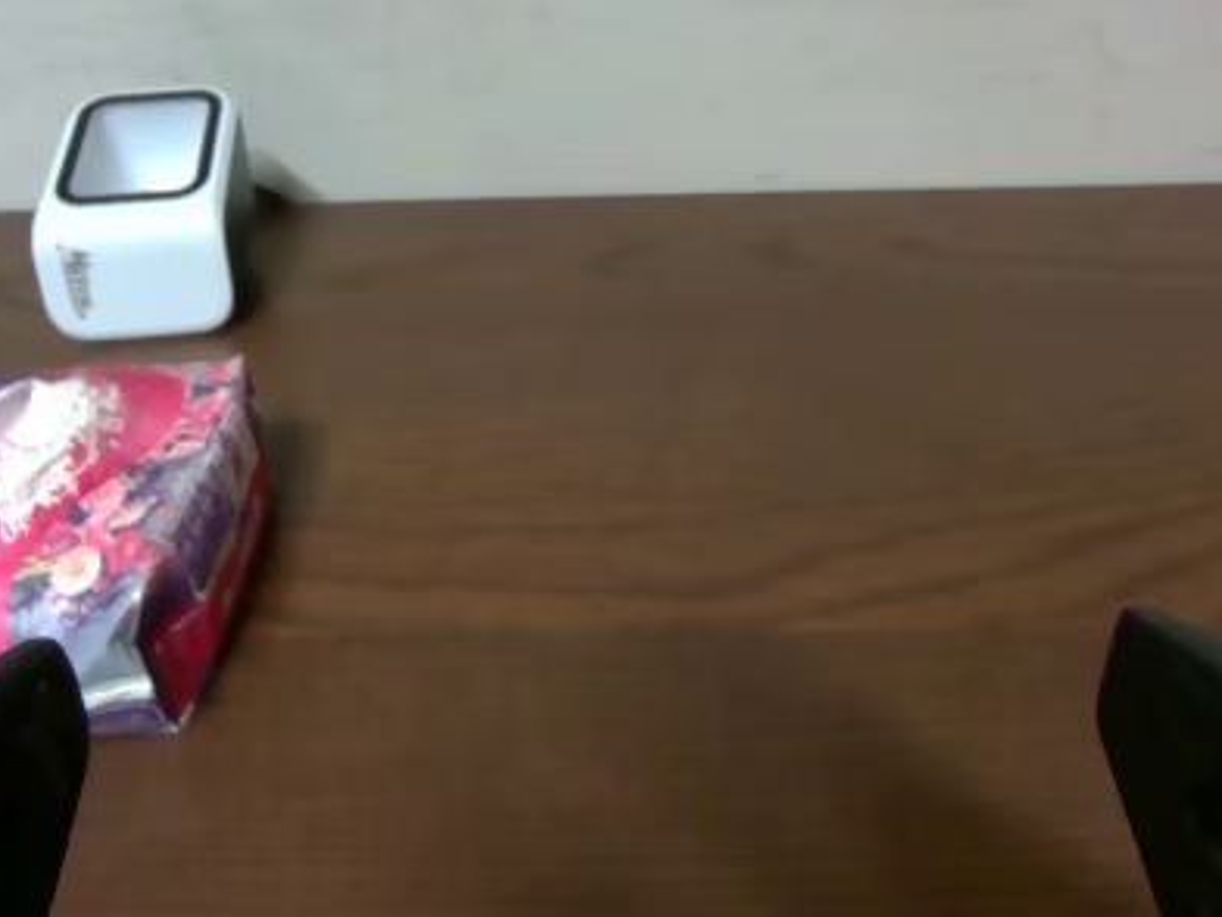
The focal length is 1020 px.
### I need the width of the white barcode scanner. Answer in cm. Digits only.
8.8

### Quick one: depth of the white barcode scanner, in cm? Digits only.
46.3

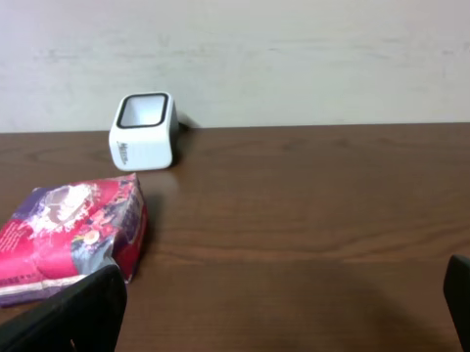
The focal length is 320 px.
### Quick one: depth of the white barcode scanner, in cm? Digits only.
46.0

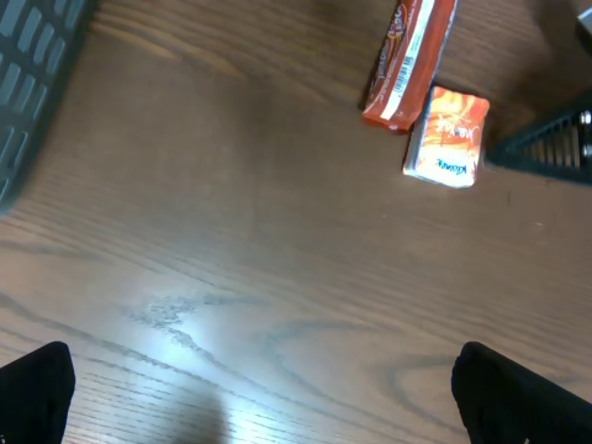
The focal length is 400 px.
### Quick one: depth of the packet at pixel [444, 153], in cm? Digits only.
33.3

